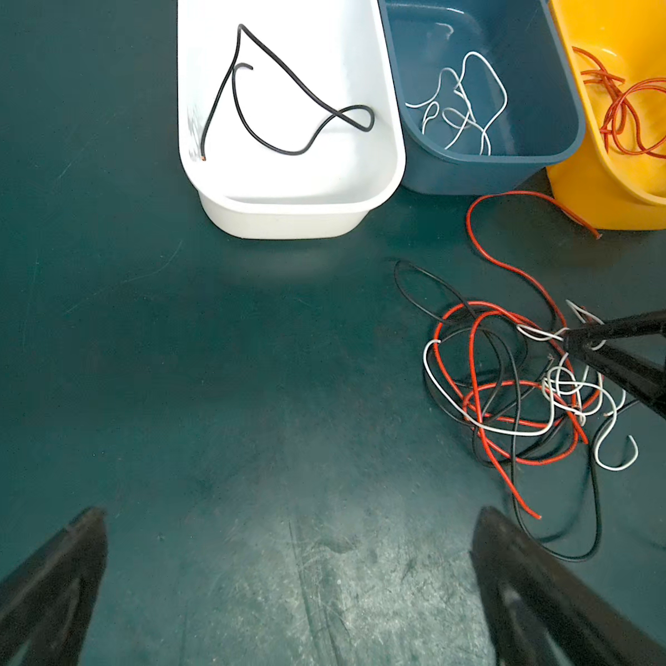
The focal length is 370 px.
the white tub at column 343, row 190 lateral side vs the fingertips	right
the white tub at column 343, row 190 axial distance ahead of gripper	0.281 m
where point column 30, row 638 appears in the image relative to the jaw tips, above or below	below
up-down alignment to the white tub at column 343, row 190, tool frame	0.035 m up
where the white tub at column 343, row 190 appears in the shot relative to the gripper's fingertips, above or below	above
